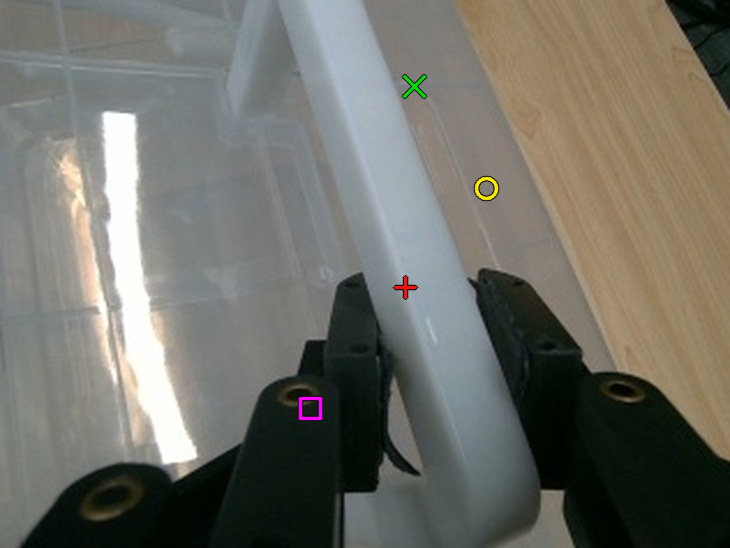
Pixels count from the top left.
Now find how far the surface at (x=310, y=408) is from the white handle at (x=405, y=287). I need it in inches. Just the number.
1.1
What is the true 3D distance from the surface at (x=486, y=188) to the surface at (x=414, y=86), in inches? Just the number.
4.0
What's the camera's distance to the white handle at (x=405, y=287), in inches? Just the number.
3.4
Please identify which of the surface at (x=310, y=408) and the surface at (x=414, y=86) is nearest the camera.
surface at (x=310, y=408)
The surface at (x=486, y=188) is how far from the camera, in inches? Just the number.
14.6
